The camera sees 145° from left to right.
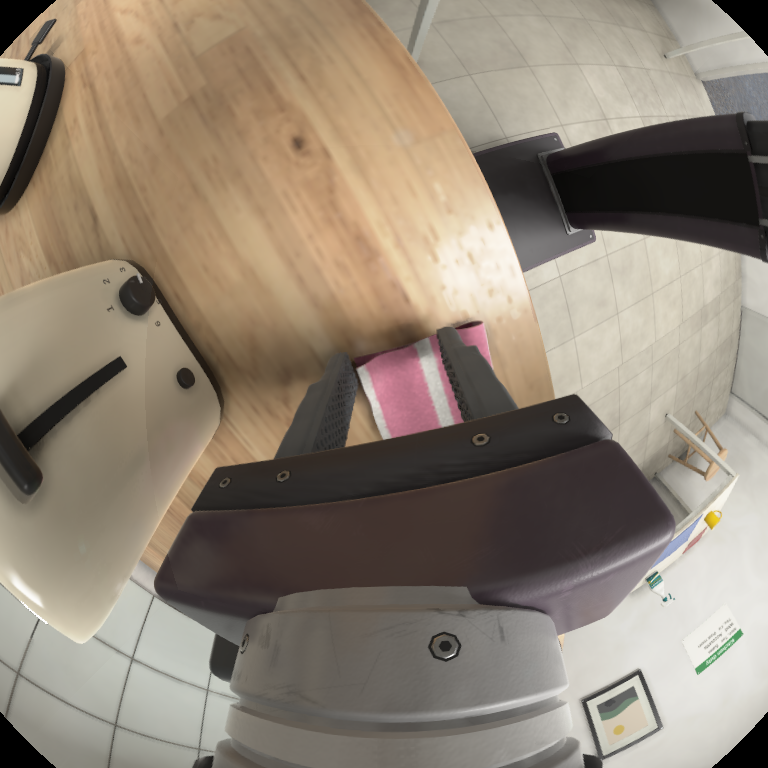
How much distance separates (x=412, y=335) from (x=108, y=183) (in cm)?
26.2

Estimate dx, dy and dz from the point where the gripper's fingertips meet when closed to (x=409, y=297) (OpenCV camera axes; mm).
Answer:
(9, -38, 0)

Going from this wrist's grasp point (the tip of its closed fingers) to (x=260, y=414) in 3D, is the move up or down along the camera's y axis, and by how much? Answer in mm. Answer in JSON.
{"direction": "down", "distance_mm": 39}

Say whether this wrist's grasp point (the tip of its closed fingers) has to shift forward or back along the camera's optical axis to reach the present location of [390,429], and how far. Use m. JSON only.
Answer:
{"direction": "forward", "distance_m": 0.036}

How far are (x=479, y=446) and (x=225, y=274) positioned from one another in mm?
182

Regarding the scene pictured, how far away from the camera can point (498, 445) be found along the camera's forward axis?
0.064 metres

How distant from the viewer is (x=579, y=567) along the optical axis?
33mm

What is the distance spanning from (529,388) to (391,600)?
22.0 cm

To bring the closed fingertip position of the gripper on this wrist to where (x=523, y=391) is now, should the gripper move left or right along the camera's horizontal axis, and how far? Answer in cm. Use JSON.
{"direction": "right", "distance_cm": 10.2}

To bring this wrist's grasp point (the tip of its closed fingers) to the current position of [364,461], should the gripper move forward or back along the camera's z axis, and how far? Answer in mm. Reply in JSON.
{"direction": "back", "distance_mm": 113}

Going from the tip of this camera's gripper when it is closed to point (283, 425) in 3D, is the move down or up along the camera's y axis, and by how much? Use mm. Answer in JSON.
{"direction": "down", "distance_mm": 48}

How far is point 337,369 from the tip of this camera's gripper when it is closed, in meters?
0.041

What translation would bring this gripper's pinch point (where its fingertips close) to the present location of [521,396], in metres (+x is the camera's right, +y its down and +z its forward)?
(0.101, 0.026, 0.039)

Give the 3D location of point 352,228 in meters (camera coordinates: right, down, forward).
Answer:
(-0.019, -0.092, 0.164)

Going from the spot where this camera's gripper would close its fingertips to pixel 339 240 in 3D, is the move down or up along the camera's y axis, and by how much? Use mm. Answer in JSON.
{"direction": "up", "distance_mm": 70}

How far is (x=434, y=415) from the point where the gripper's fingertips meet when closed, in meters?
0.062

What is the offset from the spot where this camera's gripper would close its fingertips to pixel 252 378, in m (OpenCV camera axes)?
(-0.100, 0.012, 0.017)

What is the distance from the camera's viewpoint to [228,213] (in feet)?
0.497

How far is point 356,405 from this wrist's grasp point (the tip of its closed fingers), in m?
0.052

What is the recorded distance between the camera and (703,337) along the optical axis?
1.228m
